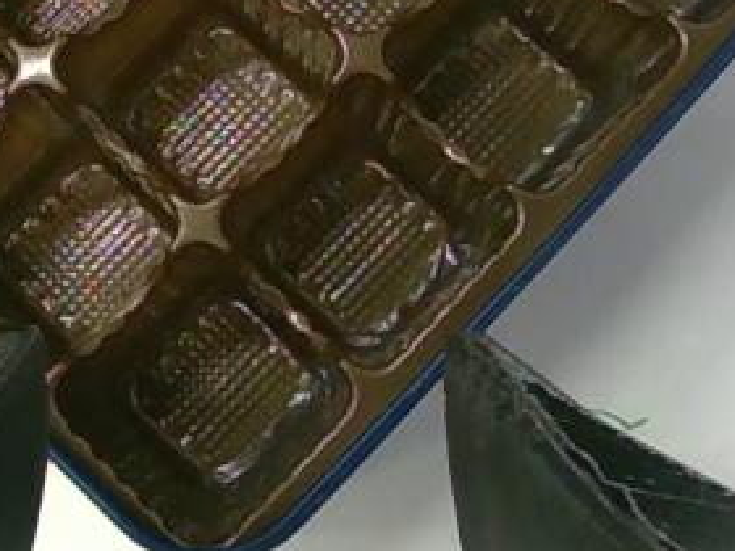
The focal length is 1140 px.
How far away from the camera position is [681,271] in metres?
0.255

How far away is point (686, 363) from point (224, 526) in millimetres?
110

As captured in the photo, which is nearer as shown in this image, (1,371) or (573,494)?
(573,494)

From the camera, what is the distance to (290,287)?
0.801 ft

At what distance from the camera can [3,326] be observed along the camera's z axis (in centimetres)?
21.6

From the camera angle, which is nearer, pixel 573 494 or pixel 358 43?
pixel 573 494

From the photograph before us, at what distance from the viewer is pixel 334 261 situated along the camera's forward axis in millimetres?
246

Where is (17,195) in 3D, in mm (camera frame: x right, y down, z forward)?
(-76, -17, 240)

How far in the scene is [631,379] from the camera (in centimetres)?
25.3

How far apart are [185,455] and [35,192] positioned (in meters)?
0.066

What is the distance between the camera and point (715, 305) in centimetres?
25.5

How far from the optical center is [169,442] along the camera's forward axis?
23.8 centimetres

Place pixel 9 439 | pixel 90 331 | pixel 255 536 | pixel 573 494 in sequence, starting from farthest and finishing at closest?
pixel 90 331
pixel 255 536
pixel 9 439
pixel 573 494

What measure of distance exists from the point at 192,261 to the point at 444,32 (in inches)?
2.86

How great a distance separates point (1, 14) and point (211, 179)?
59 mm

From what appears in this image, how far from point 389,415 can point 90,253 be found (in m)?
0.087

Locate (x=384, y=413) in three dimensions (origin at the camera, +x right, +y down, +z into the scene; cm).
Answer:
(0.2, 2.3, 19.4)

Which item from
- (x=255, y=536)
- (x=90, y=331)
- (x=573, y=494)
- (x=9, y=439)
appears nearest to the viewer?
(x=573, y=494)

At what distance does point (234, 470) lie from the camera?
24.2cm

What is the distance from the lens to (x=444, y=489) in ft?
0.817

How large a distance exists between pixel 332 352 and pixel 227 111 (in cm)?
5.8

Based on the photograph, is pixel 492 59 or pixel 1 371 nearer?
pixel 1 371

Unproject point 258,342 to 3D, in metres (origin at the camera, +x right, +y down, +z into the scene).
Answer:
(-0.024, 0.014, 0.246)
